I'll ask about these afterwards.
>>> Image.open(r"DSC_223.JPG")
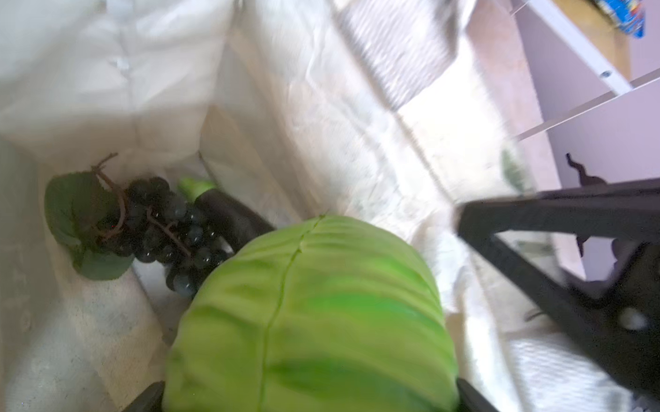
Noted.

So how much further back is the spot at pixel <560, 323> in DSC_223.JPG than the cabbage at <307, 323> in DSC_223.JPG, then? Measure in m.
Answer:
Around 0.060 m.
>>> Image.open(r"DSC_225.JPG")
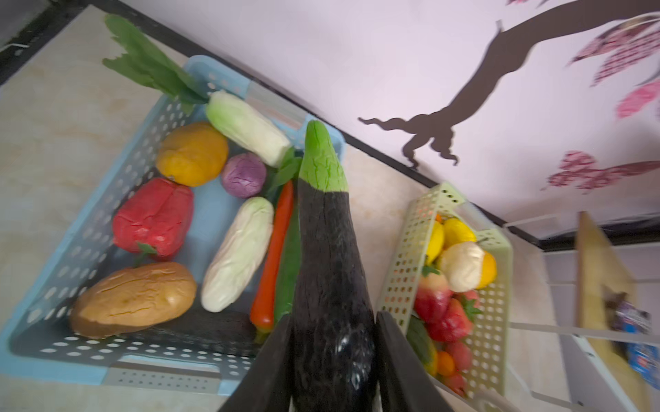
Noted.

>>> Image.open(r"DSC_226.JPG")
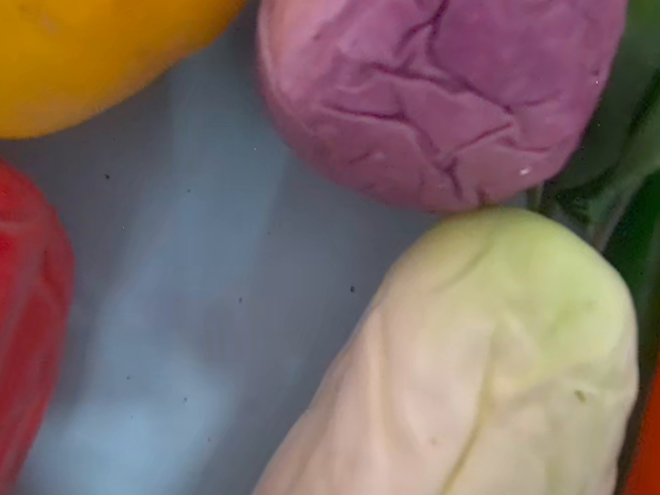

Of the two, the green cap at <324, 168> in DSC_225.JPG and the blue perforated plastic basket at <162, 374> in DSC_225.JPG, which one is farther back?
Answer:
The blue perforated plastic basket.
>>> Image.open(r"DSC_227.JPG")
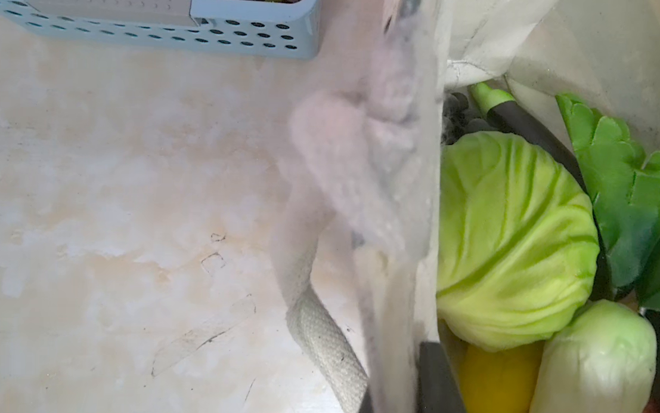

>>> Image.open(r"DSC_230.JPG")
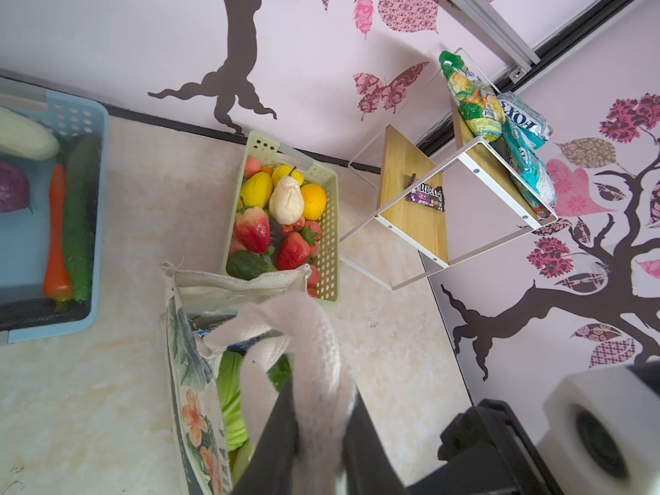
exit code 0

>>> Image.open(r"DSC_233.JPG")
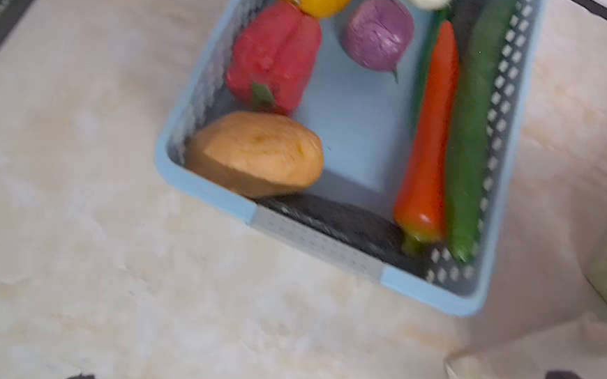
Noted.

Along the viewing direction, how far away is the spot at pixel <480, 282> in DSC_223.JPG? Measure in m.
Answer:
Around 0.144 m.
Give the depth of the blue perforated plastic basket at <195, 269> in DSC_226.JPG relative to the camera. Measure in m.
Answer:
Around 0.123 m.
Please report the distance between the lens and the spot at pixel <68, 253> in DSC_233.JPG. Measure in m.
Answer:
Around 0.313 m.
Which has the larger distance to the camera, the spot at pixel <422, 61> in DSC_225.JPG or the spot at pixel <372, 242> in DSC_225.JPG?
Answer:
The spot at pixel <372, 242> in DSC_225.JPG.
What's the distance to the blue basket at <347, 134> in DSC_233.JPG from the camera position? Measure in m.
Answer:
Around 0.371 m.
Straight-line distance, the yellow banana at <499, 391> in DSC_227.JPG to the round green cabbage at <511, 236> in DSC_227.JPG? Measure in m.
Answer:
Around 0.089 m.
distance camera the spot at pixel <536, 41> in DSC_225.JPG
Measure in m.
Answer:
Around 0.298 m.
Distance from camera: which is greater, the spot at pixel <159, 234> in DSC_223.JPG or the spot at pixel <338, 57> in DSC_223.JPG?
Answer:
The spot at pixel <159, 234> in DSC_223.JPG.
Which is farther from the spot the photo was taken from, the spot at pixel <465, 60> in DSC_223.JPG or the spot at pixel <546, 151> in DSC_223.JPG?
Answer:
The spot at pixel <546, 151> in DSC_223.JPG.
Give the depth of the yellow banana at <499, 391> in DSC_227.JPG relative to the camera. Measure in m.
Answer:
Around 0.209 m.
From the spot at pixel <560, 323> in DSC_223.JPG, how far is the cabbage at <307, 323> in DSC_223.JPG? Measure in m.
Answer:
Around 0.114 m.
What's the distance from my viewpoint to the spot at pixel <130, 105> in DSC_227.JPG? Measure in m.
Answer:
Around 0.302 m.
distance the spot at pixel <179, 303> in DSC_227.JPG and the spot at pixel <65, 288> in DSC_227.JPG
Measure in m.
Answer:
Around 0.069 m.
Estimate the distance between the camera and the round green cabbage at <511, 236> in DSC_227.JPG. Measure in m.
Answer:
Around 0.166 m.
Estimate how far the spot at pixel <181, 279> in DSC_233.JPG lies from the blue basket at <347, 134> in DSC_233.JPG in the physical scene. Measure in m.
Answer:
Around 0.159 m.
